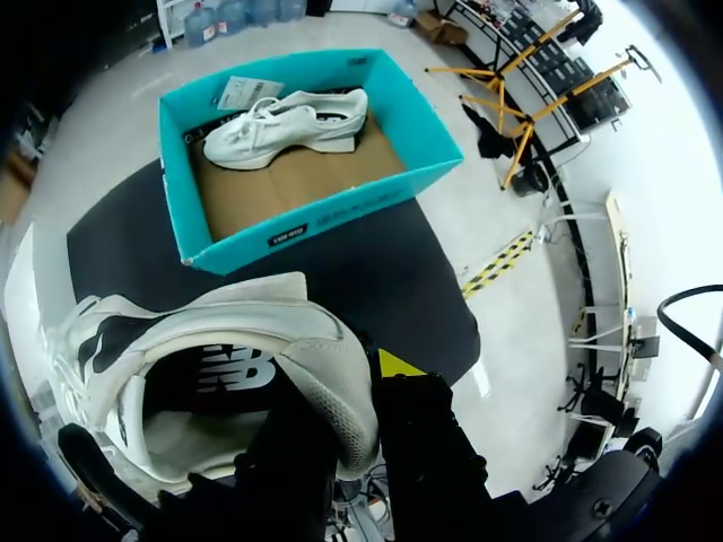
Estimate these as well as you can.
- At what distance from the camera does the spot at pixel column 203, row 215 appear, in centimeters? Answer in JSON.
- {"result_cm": 33}
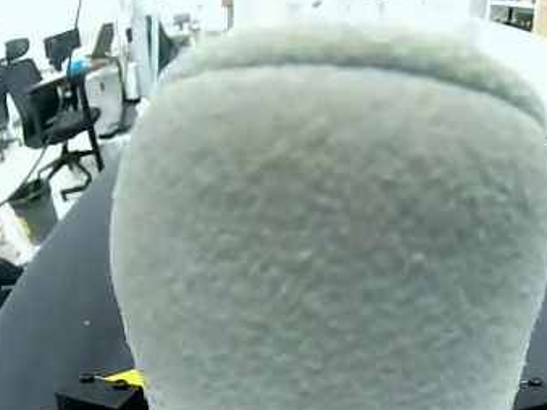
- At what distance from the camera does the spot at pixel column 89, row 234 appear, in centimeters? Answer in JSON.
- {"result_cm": 22}
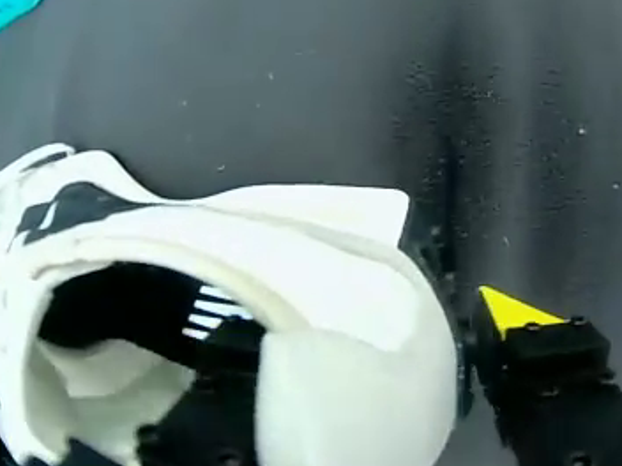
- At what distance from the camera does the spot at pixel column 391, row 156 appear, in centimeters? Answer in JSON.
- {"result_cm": 14}
